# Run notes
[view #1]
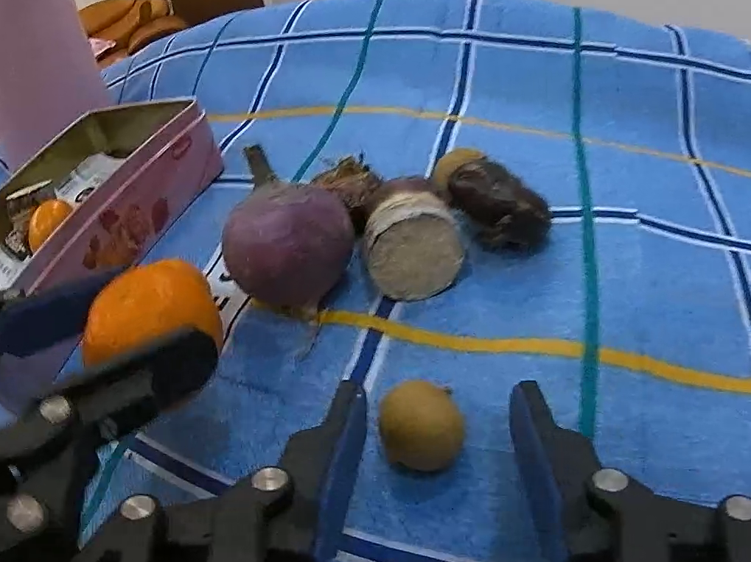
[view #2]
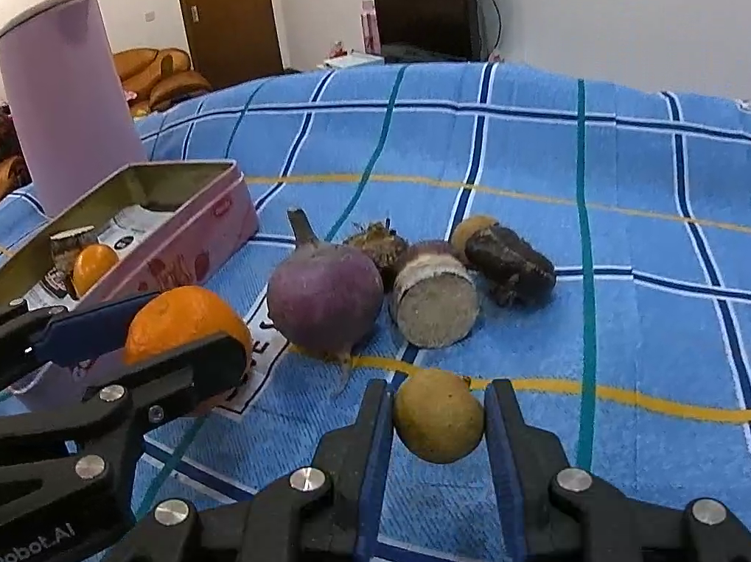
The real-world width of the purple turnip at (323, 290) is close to 50 mm.
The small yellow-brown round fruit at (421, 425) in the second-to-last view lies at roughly 116 mm from the camera.
